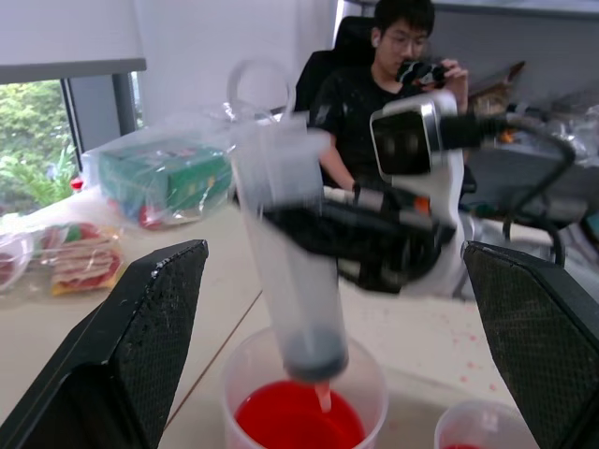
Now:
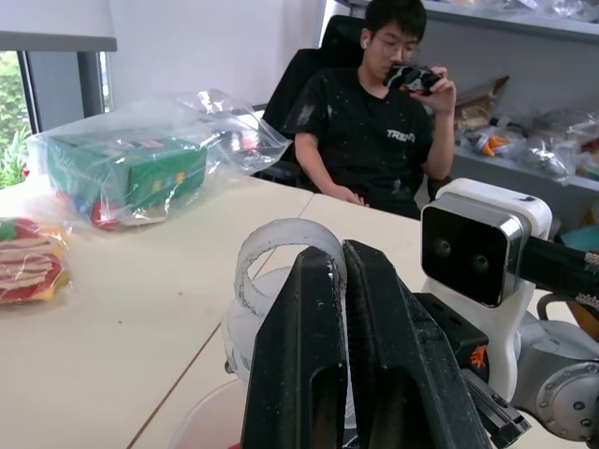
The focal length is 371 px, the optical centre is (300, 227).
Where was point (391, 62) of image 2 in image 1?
[402, 58]
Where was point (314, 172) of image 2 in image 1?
[333, 168]
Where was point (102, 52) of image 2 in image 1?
[133, 72]
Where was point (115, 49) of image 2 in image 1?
[145, 68]
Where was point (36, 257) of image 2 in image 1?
[101, 253]
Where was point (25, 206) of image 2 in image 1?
[81, 213]
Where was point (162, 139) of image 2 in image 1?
[194, 148]
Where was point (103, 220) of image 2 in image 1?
[149, 221]
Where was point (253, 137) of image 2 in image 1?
hidden
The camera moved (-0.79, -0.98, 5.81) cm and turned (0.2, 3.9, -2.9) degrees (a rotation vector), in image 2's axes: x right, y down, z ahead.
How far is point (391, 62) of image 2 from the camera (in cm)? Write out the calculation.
Match in image 1: (402, 58)
Lens distortion: small
Corrected for the turn = (402, 58) rotated by (-0.2, -3.9, 2.9) degrees = (383, 67)
Disparity in x = 383 - 391 = -8 px, too small to triangulate
Estimated depth: about 110.2 cm
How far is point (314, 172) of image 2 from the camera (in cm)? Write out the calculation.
Match in image 1: (333, 168)
Lens distortion: small
Corrected for the turn = (333, 168) rotated by (-0.2, -3.9, 2.9) degrees = (311, 171)
Disparity in x = 311 - 314 = -3 px, too small to triangulate
Estimated depth: about 114.6 cm
